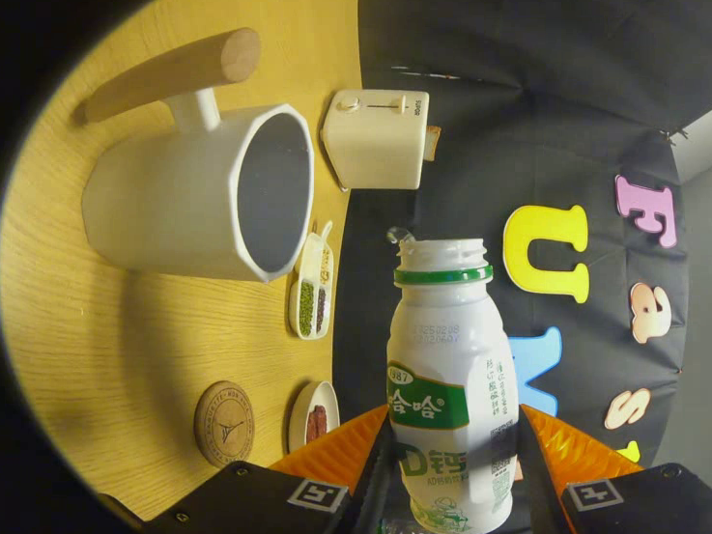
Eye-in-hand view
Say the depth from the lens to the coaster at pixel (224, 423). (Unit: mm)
223
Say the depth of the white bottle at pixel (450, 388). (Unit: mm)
94
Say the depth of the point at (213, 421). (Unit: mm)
208
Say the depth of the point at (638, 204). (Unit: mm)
796
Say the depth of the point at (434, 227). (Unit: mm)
839
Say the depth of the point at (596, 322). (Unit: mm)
726
